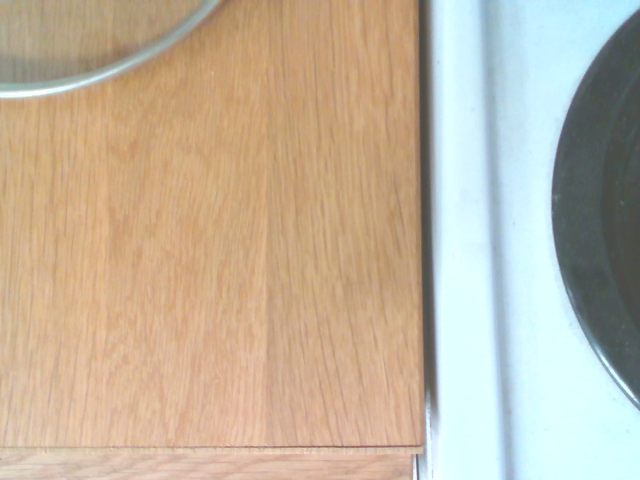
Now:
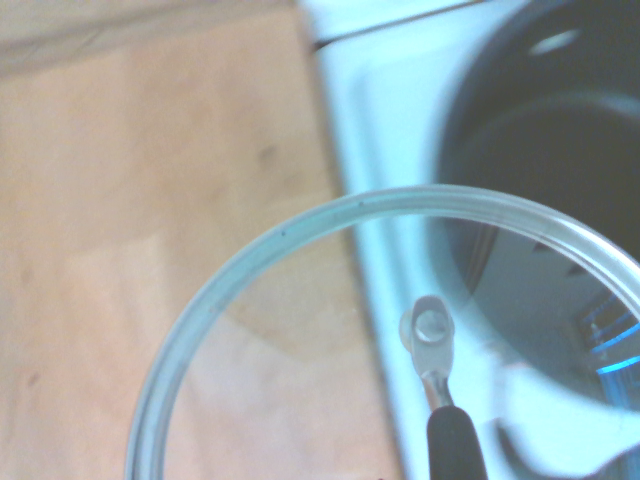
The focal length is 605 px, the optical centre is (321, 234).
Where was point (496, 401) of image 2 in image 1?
out of view
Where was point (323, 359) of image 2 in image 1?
out of view
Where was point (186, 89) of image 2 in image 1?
out of view
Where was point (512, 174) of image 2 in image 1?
out of view
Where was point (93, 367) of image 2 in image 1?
out of view
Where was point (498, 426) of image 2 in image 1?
out of view
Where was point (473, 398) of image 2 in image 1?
out of view
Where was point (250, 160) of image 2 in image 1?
out of view
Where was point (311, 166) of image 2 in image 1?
out of view
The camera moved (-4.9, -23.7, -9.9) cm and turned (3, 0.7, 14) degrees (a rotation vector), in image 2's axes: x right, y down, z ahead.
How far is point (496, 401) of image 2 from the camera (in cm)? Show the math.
In image 1: out of view, so can't triangulate
Depth: about 32.1 cm
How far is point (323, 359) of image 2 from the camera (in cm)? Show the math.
In image 1: out of view, so can't triangulate
Depth: about 32.6 cm
